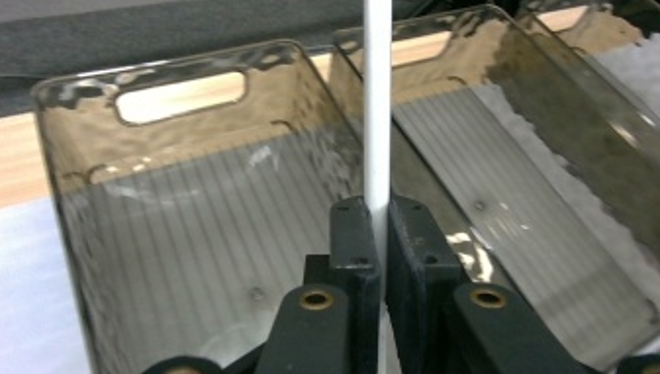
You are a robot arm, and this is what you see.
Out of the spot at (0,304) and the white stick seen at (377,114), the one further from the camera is the spot at (0,304).
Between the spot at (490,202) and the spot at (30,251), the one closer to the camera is the spot at (30,251).
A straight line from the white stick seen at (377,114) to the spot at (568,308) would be 26.9 cm long.
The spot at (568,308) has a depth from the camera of 28.4 cm.
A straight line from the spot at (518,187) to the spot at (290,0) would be 147.2 cm long.
